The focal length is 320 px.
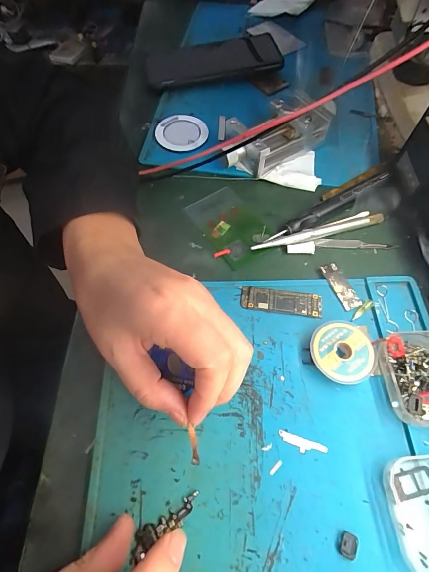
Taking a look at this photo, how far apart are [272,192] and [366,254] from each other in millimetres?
108

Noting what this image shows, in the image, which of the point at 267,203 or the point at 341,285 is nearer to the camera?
the point at 341,285

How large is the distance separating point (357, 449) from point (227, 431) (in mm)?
86

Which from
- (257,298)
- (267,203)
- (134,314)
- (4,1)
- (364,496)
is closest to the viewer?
(134,314)

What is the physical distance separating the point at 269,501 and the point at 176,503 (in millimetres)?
58

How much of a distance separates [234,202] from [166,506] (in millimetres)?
252

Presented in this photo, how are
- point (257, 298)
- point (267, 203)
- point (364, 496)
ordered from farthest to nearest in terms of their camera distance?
point (267, 203) > point (257, 298) > point (364, 496)

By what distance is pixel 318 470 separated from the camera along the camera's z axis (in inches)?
8.08

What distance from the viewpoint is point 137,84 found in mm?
385

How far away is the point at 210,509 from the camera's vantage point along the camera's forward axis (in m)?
0.20

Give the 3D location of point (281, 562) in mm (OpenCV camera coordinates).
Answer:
(39, 159, 184)

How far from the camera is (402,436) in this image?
0.21m

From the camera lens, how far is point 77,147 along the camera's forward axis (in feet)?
0.96

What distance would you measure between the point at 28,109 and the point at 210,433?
1.006 ft

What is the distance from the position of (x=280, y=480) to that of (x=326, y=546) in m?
0.04

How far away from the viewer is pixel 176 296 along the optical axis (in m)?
0.18

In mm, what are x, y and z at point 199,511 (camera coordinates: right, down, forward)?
(-9, 138, 195)

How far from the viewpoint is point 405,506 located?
7.55 inches

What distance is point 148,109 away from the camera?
375 mm

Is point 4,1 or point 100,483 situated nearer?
point 100,483

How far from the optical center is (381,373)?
0.23 metres

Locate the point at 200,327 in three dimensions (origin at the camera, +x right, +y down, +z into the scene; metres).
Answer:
(-0.007, 0.023, 0.173)

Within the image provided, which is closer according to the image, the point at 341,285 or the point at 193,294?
the point at 193,294
